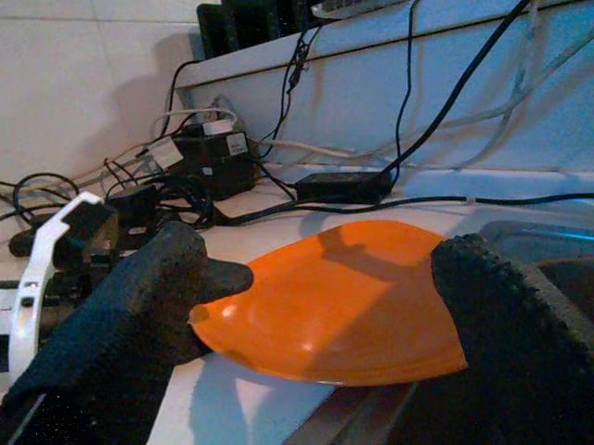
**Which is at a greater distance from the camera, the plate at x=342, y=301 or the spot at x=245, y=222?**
The spot at x=245, y=222 is further away.

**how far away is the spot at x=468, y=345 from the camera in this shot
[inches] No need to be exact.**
It's 3 in away.

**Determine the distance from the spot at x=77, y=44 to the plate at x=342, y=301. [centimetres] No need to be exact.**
Around 68 cm.

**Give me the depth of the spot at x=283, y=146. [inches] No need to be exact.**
25 in from the camera.

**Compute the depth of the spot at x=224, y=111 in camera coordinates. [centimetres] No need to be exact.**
The camera is 72 cm from the spot at x=224, y=111.

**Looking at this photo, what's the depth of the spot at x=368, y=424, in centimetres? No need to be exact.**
The camera is 20 cm from the spot at x=368, y=424.

